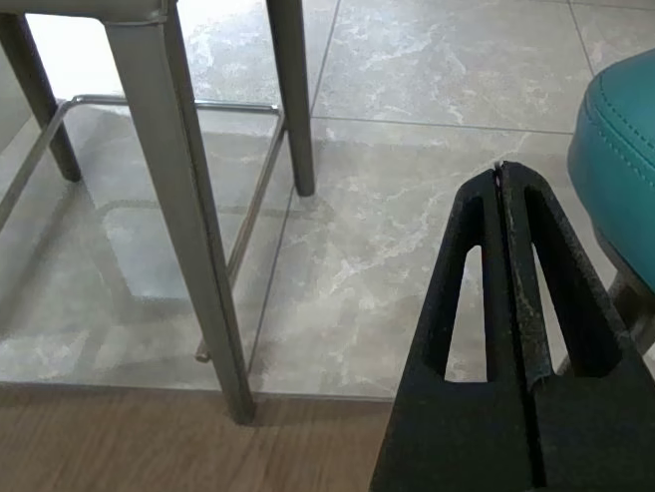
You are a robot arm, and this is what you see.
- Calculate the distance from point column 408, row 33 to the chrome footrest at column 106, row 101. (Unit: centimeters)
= 66.6
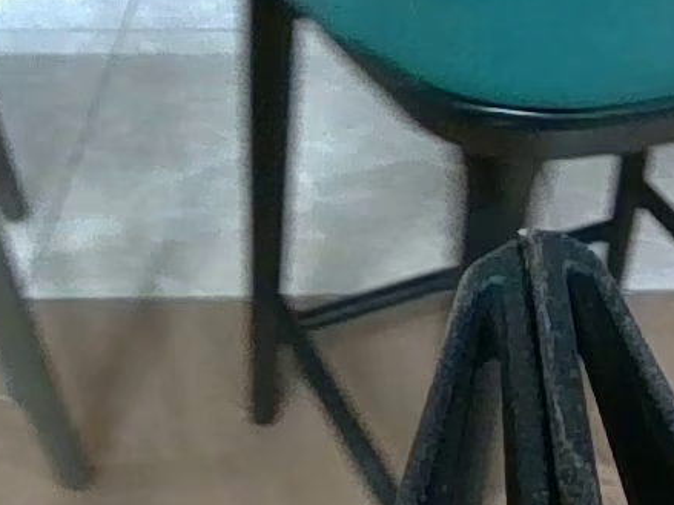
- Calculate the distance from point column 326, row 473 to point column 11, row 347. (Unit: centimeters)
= 30.4
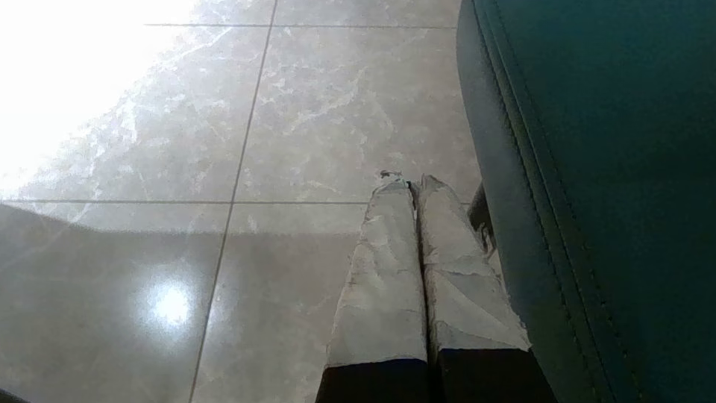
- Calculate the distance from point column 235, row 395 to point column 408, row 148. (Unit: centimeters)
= 58.4
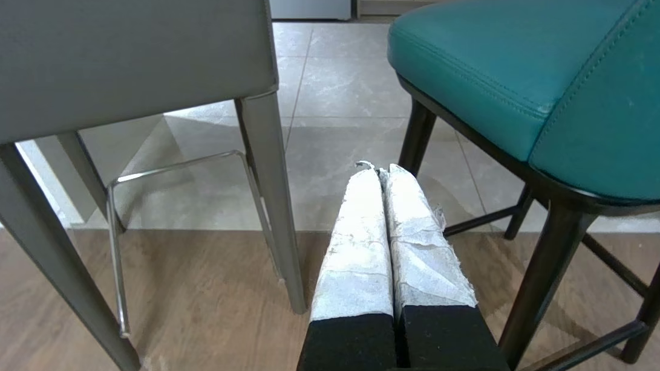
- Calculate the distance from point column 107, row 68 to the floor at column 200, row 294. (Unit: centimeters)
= 60.7
